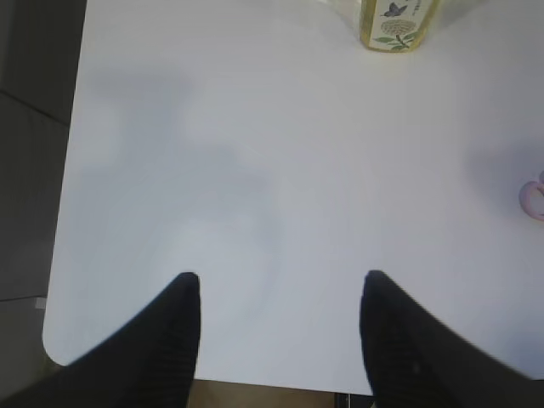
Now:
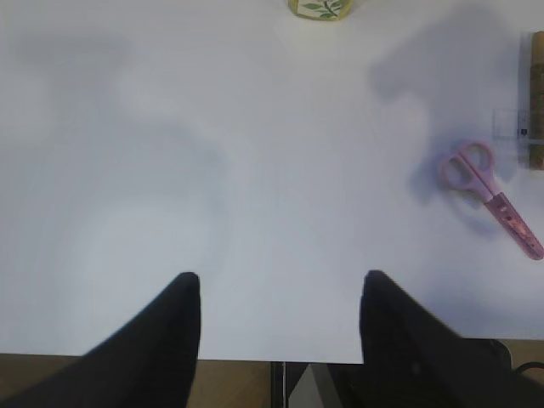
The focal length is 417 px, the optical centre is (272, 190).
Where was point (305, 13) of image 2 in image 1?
[377, 46]
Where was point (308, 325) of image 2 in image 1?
hidden
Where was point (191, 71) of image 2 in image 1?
[266, 106]
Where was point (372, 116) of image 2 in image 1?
[447, 145]
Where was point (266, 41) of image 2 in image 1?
[337, 74]
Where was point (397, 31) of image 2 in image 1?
[471, 59]
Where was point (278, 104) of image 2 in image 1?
[349, 135]
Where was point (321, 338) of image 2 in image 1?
hidden
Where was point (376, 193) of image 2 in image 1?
[454, 223]
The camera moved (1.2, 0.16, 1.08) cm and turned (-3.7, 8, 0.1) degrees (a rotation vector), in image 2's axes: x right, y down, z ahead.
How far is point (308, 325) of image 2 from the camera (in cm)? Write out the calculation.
Match in image 1: hidden, so can't triangulate
Depth by eye ≈ 37.5 cm
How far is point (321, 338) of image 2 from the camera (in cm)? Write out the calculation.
Match in image 1: hidden, so can't triangulate
Depth by eye ≈ 37.4 cm
